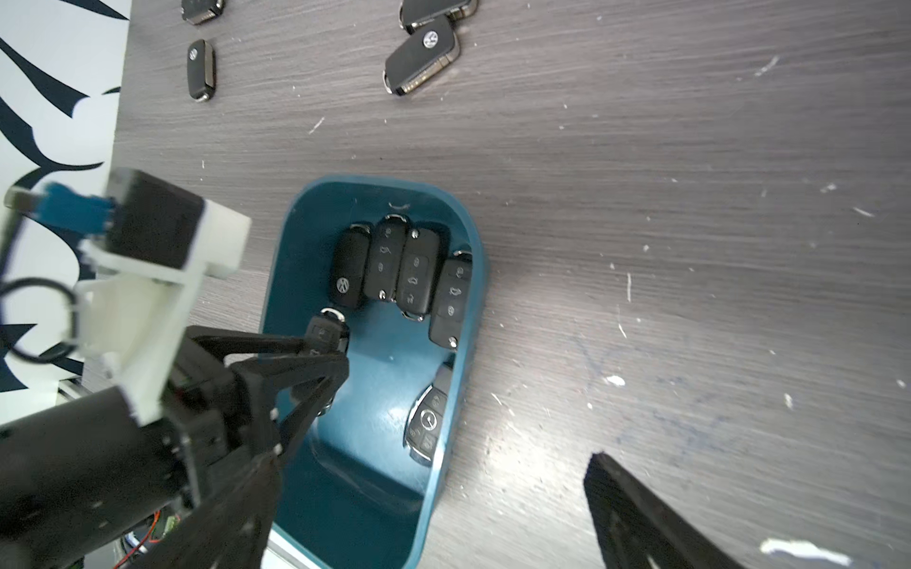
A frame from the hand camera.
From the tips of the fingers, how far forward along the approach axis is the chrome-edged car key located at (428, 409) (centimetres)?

11.4 centimetres

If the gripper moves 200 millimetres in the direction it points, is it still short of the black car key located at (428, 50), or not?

Yes

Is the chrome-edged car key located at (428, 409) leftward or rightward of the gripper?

Left

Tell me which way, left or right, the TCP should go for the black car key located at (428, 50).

Left

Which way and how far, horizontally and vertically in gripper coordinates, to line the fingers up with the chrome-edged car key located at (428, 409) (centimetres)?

Left: 1.2 centimetres and down: 9.7 centimetres

